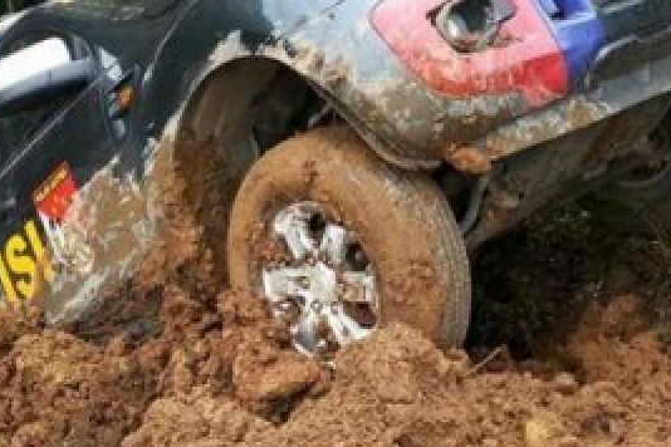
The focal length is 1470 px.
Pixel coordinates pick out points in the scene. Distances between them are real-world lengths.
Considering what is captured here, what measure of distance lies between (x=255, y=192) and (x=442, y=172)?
1.66ft

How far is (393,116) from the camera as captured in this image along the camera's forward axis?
354 cm

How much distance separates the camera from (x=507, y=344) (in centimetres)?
503

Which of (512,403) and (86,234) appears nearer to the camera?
(512,403)

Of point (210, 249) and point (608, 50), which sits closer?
point (608, 50)

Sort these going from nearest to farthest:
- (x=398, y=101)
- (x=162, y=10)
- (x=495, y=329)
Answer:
(x=398, y=101)
(x=162, y=10)
(x=495, y=329)

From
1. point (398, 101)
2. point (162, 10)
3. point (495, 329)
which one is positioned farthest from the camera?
point (495, 329)

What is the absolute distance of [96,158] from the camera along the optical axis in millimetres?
4404

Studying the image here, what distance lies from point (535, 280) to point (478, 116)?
1.79 meters

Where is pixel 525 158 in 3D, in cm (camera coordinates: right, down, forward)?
(51, -17, 394)

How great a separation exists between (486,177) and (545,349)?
1123mm

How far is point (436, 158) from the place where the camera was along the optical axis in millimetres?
3636

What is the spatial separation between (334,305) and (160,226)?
0.64 meters

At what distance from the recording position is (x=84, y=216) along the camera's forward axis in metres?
4.46

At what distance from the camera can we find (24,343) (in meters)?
4.47

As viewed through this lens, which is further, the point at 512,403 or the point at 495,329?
the point at 495,329

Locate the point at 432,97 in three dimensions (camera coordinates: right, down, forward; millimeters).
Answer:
(233, -303, 3508)

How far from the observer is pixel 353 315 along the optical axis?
12.8ft

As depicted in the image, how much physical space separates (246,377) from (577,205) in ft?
5.45

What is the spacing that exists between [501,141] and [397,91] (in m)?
0.28

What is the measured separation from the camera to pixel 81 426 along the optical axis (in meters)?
4.35

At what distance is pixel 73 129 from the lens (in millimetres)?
4517

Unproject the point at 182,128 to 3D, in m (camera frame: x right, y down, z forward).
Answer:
(-0.42, -0.27, 4.13)
